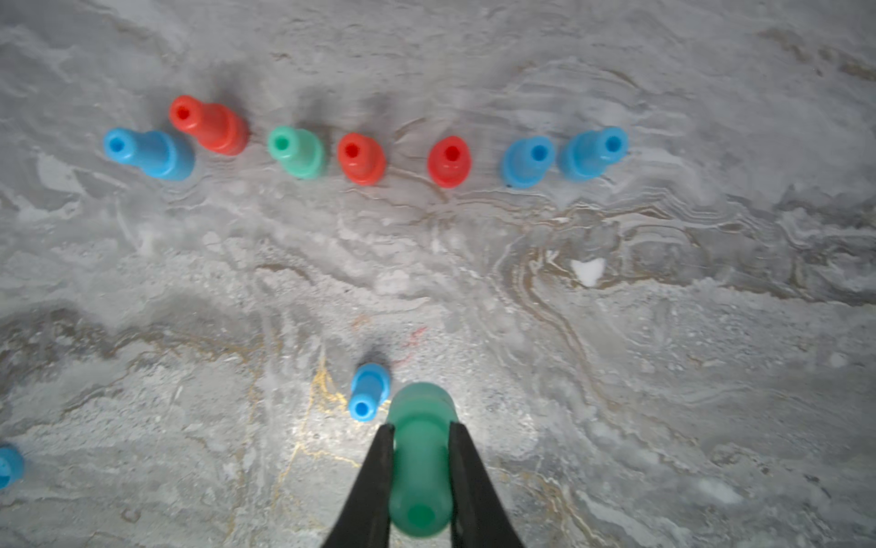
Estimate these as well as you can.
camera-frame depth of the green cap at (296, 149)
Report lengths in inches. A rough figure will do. The depth is 6in.
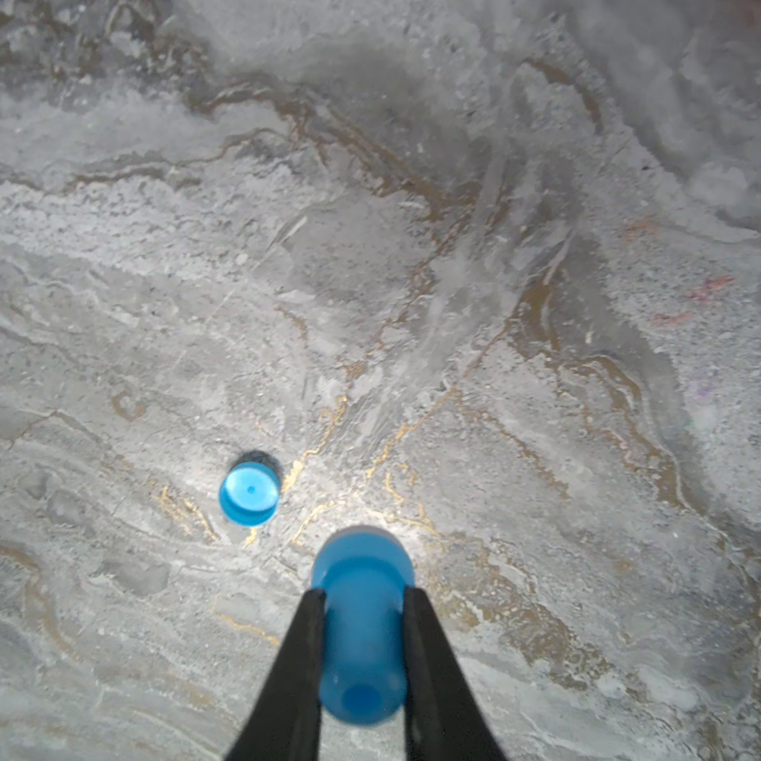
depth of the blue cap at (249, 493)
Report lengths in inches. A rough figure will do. The depth is 7in.
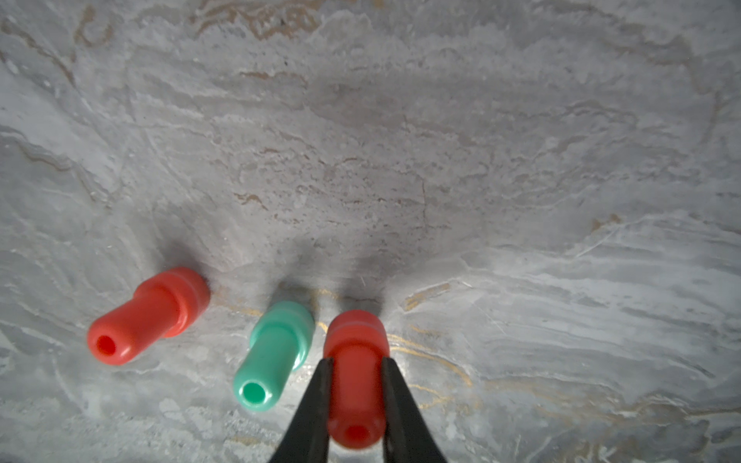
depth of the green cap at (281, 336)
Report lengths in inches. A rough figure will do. The depth is 4in.
